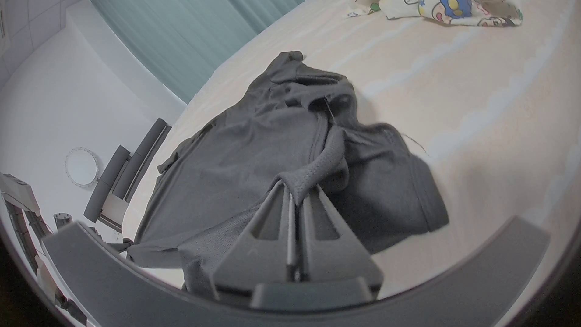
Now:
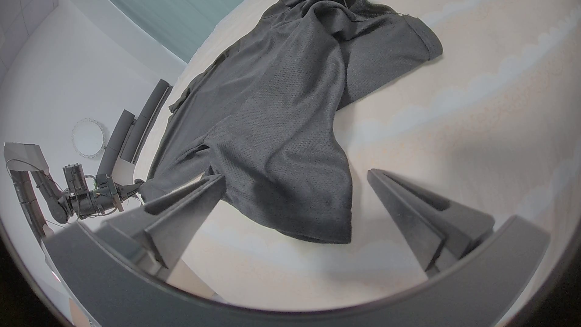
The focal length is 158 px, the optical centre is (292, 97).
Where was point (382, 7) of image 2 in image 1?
[382, 125]
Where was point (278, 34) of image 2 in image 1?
[260, 126]
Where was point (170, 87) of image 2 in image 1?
[167, 127]
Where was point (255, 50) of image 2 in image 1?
[237, 135]
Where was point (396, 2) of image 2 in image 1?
[399, 110]
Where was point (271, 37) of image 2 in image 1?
[253, 128]
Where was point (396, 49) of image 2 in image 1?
[389, 200]
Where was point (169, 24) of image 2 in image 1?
[170, 64]
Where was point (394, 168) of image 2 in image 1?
out of view
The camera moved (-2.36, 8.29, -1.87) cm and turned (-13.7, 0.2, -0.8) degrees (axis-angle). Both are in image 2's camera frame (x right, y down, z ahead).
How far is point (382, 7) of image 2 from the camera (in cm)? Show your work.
Match in image 1: (382, 125)
Lens distortion: too large to triangulate
Depth by eye ≈ 12.9 cm
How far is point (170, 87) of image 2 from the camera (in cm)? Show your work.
Match in image 1: (167, 127)
Lens distortion: too large to triangulate
Depth by eye ≈ 192.9 cm
